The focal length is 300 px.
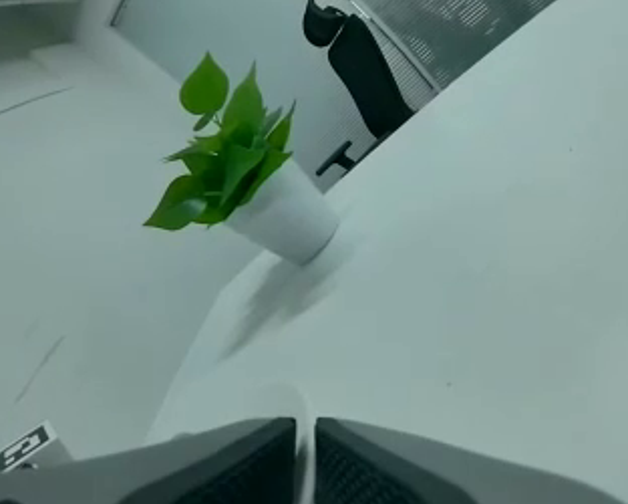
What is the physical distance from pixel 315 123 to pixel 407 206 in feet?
6.124

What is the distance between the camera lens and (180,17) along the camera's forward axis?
5.330 ft

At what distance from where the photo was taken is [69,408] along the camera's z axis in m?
0.779

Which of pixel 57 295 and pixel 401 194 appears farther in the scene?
pixel 57 295

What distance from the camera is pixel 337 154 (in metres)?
1.554

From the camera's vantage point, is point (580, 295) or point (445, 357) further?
point (445, 357)

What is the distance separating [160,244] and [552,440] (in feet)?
5.077

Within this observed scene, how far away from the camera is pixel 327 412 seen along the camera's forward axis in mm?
155

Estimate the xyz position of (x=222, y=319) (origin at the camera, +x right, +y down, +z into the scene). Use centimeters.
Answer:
(-15.3, 11.1, 48.4)

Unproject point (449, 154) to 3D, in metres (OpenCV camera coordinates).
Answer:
(0.116, -0.085, 0.244)

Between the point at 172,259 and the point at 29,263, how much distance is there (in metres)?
0.626

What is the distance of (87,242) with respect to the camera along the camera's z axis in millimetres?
1140

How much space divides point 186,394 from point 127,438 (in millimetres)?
803

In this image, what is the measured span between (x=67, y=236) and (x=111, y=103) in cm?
109.0

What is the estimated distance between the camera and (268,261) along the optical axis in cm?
48.5

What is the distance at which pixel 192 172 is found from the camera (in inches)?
11.76

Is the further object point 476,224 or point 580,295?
point 476,224

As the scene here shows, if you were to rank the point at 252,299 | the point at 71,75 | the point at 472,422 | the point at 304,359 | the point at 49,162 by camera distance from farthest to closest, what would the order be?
the point at 71,75, the point at 49,162, the point at 252,299, the point at 304,359, the point at 472,422

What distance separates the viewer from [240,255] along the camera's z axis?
168.0 centimetres

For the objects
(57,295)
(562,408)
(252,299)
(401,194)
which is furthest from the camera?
(57,295)

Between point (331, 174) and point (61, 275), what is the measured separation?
1.633 meters

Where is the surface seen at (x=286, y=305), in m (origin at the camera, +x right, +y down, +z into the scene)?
(-0.028, 0.054, 0.304)

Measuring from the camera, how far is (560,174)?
0.132m
